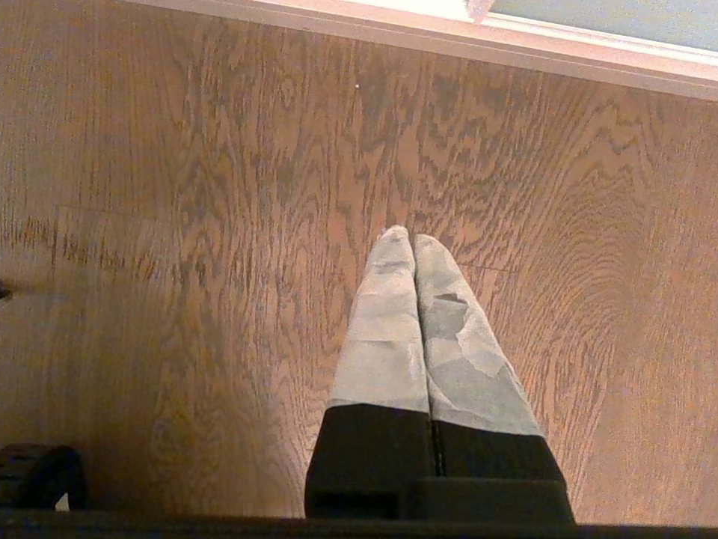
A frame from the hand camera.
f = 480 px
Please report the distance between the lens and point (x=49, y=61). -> 20 inches
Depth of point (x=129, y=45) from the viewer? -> 20 inches
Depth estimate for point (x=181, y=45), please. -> 20 inches
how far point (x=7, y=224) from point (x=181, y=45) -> 11 inches
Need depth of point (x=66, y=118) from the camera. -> 20 inches
